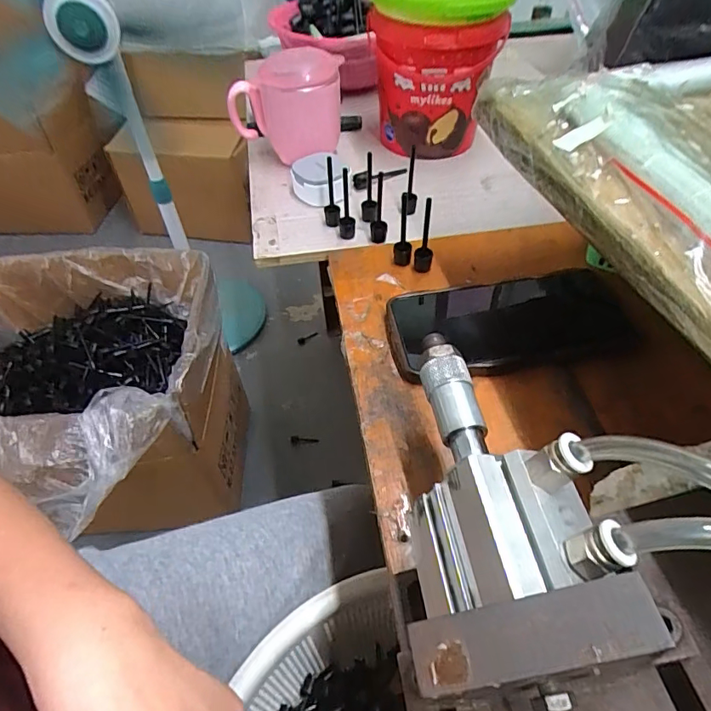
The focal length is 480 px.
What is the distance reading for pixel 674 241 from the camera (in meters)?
0.190

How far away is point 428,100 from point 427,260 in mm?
190

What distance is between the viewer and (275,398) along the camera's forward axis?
1239 mm

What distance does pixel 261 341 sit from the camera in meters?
1.346

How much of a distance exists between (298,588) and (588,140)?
0.388 meters

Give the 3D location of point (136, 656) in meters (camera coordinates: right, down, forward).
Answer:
(-0.099, 0.137, 0.216)

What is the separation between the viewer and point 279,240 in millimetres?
429

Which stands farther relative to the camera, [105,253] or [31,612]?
[105,253]

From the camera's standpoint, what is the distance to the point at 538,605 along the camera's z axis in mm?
141

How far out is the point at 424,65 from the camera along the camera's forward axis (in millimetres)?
442

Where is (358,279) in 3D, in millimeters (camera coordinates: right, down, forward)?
(2, -62, 392)

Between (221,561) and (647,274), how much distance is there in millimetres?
369

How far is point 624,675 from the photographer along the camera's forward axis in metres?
0.177

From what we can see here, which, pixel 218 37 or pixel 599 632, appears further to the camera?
pixel 218 37

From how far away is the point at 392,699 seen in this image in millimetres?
430

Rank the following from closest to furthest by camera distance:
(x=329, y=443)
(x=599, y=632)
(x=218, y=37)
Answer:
(x=599, y=632), (x=329, y=443), (x=218, y=37)

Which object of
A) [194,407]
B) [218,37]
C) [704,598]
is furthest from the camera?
[218,37]

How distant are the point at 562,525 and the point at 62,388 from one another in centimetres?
85.5

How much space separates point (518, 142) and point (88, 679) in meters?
0.337

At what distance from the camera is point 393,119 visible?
495 millimetres

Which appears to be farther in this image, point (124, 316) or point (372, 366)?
point (124, 316)

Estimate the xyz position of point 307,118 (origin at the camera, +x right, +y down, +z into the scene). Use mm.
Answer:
(-52, -258, 520)

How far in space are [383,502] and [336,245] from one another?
24.2 centimetres
